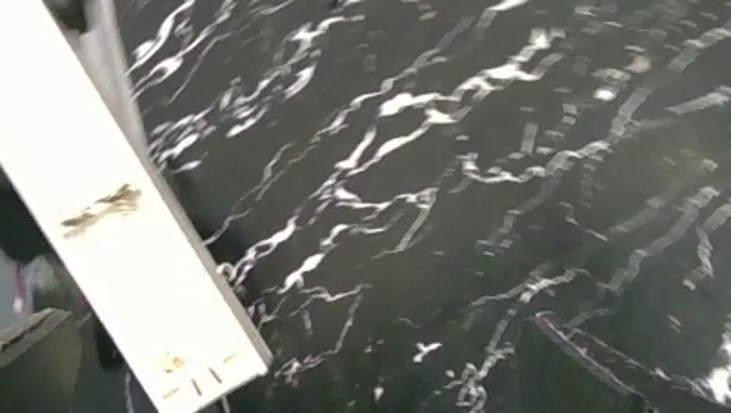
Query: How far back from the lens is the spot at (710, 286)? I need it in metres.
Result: From the viewpoint of this photo, the spot at (710, 286) is 0.353 m away.
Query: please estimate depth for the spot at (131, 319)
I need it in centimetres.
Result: The spot at (131, 319) sits 19.3 cm from the camera.
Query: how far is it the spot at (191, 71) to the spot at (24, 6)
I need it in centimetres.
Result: The distance from the spot at (191, 71) to the spot at (24, 6) is 44.5 cm.
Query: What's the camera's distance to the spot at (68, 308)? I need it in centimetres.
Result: The camera is separated from the spot at (68, 308) by 60.4 cm.
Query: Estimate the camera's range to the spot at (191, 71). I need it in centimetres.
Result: The range from the camera to the spot at (191, 71) is 63.0 cm.
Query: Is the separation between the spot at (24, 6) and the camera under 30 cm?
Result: Yep.
